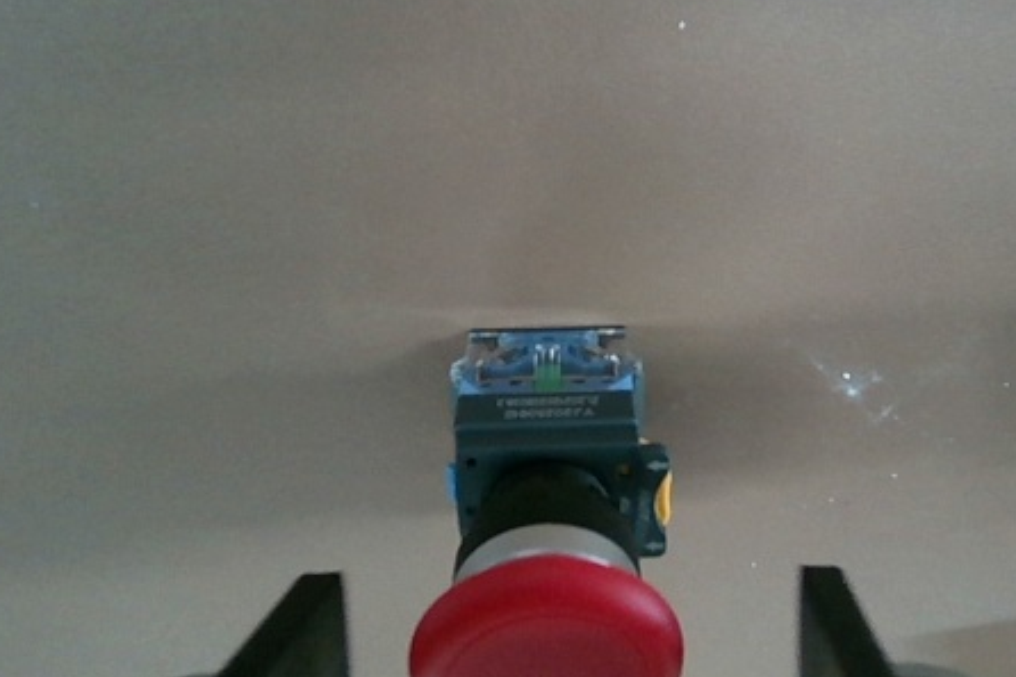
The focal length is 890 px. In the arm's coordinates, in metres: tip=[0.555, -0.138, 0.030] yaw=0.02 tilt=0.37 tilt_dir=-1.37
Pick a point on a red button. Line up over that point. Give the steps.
Red button: at (545, 664)
Going straight down, the gripper lands at: (572, 471)
Gap right in the image ≈ -0.003 m
Gap up in the image ≈ 0.027 m (measured in the arm's xy plane; from this camera angle, the point appears below the landing spot)
Image right, in the arm's axes = (cos(yaw), sin(yaw)) = (cos(0.02), sin(0.02)) = (1.000, 0.020)
Image up, in the arm's axes = (-sin(yaw), cos(yaw)) = (-0.020, 1.000)
Move = gap right × image right + gap up × image up = -0.003 × (1.000, 0.020) + 0.027 × (-0.020, 1.000) = (-0.004, 0.027) m
Goal = tip + move = (0.555, -0.138) + (-0.004, 0.027) = (0.551, -0.111) m
Length of the move = √((-0.004)² + 0.027²) = 0.027 m
Lined up before the move (within 0.02 m)? 0.027 ≥ 0.02, so no
